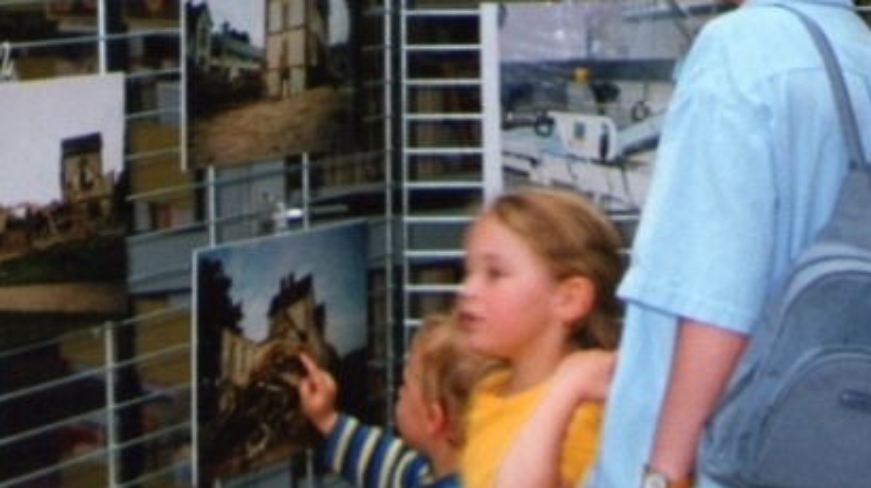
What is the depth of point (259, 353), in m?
3.033
